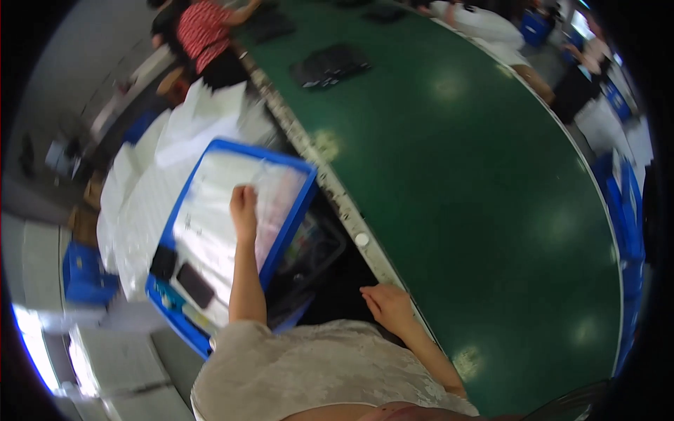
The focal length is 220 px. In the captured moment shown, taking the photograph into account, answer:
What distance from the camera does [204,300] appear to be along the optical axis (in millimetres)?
508

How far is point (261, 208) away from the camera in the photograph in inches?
17.78

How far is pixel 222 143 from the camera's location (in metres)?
0.604

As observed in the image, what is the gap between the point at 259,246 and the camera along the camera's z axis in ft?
1.487

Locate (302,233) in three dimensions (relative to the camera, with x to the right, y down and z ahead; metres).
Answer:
(-0.093, 0.064, 0.713)

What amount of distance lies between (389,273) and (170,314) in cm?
64.2

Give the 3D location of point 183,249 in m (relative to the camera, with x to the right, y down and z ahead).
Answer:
(-0.451, 0.107, 0.545)

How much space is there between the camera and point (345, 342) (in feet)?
0.988

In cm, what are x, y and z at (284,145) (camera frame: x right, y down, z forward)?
(-17.2, -26.0, 77.0)

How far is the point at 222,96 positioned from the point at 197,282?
74.7 centimetres

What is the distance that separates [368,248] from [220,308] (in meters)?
0.433

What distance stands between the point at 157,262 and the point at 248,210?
1.441 ft

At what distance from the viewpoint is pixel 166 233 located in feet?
1.791

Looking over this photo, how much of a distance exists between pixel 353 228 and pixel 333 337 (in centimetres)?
24.1

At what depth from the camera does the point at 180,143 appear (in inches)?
25.15

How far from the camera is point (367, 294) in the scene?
0.409 meters

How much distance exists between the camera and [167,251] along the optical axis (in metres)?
0.537
